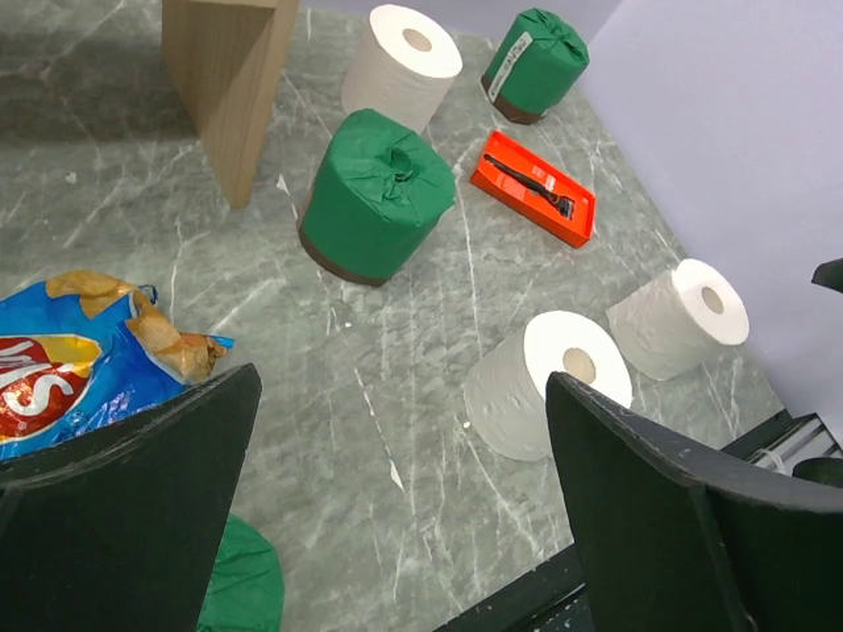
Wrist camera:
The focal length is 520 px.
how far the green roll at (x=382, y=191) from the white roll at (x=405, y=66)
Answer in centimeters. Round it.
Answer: In the real scene, the green roll at (x=382, y=191) and the white roll at (x=405, y=66) are separated by 20 centimeters, point to point.
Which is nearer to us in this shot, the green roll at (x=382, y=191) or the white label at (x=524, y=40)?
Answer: Comparing the green roll at (x=382, y=191) and the white label at (x=524, y=40), the smaller distance from the camera belongs to the green roll.
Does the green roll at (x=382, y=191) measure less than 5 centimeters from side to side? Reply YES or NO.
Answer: NO
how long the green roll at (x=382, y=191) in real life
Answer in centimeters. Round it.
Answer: Judging from the image, the green roll at (x=382, y=191) is about 15 centimeters long.
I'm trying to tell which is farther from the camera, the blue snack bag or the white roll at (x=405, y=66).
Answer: Between the white roll at (x=405, y=66) and the blue snack bag, the one that lies farther from the camera is the white roll.
